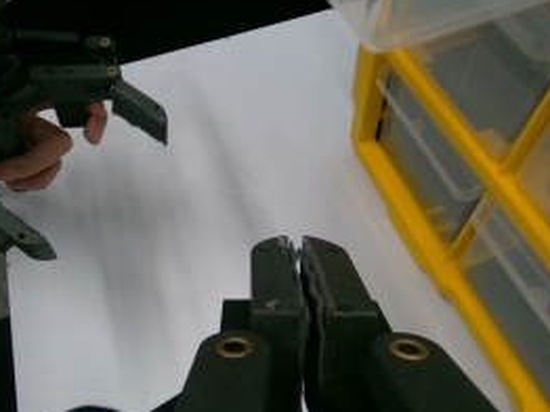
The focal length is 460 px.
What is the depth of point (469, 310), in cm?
30.0
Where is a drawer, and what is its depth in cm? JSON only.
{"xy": [443, 181], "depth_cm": 26.9}
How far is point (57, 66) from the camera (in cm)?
26.0
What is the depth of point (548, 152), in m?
0.207
